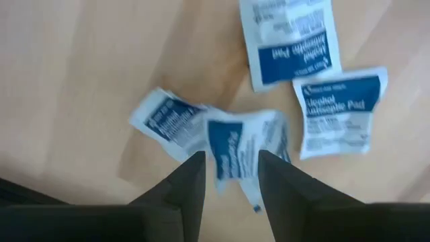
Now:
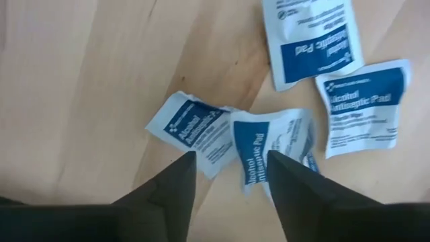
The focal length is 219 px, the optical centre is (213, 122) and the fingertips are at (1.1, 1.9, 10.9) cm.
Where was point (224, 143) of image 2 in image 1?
[200, 139]
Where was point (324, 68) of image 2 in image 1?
[301, 73]
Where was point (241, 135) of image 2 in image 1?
[215, 134]
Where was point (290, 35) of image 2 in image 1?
[267, 38]
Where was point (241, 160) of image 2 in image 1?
[214, 156]
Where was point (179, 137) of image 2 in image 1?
[159, 131]
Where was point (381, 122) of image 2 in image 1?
[355, 127]
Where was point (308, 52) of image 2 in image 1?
[285, 56]
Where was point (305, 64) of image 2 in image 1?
[282, 68]
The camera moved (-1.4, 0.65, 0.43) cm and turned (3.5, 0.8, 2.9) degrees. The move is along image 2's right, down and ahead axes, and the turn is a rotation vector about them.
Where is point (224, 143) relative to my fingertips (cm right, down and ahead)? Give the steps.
Match in image 1: (200, 139)
Lens distortion: small
With the camera's turn undone = (200, 139) rotated by (-3.5, -0.8, -2.9) degrees = (198, 153)
Shift in x = 198 - 224 = -26 px
Pixels from centre = 198 - 213 = -15 px
Depth = (focal length × move right - pixels from centre × move ahead) / shift = (219 × (-1.4) - (-15) × 0.43) / (-26) = (-306.6 - (-6.45)) / (-26) = -300.15 / (-26) = 11.5 cm
Right of the camera = (x - centre x) × depth / focal length = (224 - 213) × 11.5 / 219 = 0.6 cm
Down from the camera = (y - centre y) × depth / focal length = (143 - 122) × 11.5 / 219 = 1.1 cm
Offset = (right, down, depth) - fingertips = (0.6, 1.1, 11.5) - (1.1, 1.9, 10.9) = (-0.5, -0.8, 0.6) cm
Between the fingers? maybe
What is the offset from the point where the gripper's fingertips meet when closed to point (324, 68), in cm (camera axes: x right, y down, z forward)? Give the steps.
Match in image 1: (301, 73)
Lens distortion: small
With the camera's turn undone = (301, 73) rotated by (-3.5, -0.8, -2.9) degrees = (294, 83)
Shift in x = 294 - 324 = -30 px
Pixels from centre = 294 - 213 = 81 px
Depth = (focal length × move right - pixels from centre × move ahead) / shift = (219 × (-1.4) - 81 × 0.43) / (-30) = (-306.6 - 34.83) / (-30) = -341.43 / (-30) = 11.4 cm
Right of the camera = (x - centre x) × depth / focal length = (324 - 213) × 11.4 / 219 = 5.8 cm
Down from the camera = (y - centre y) × depth / focal length = (68 - 122) × 11.4 / 219 = -2.8 cm
Offset = (right, down, depth) - fingertips = (5.8, -2.8, 11.4) - (1.1, 1.9, 10.9) = (4.7, -4.7, 0.5) cm
Between the fingers? no
